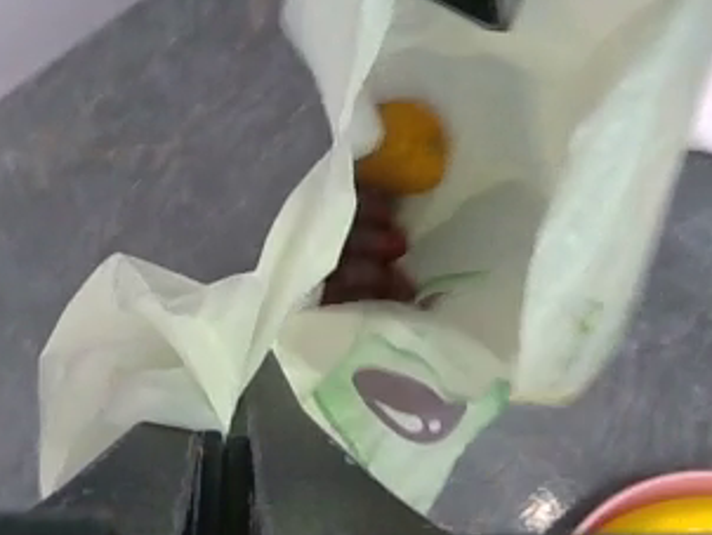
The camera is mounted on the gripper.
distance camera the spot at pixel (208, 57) 60.3 centimeters
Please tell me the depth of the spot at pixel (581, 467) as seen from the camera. 54.5 centimeters
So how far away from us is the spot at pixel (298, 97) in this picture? 59.9 centimeters
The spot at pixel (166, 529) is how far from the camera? 7.3 centimeters
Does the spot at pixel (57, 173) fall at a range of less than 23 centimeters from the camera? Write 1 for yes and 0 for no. 0
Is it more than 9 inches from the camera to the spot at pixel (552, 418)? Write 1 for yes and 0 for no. 1
